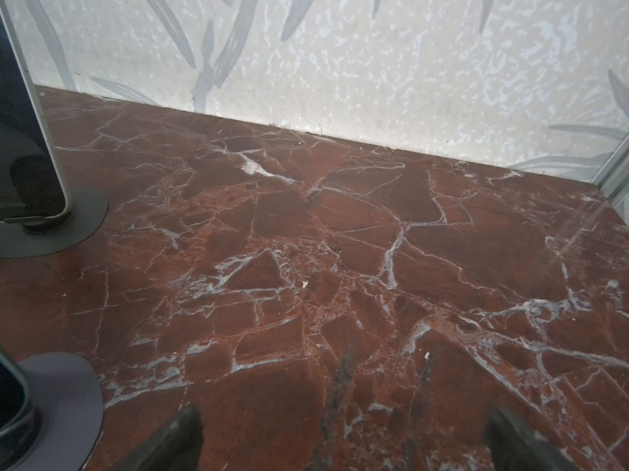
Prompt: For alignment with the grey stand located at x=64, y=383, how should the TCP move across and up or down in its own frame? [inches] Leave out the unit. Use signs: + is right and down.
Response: [-6.1, 1.8]

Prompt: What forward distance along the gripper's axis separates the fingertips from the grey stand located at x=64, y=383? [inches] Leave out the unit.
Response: 2.2

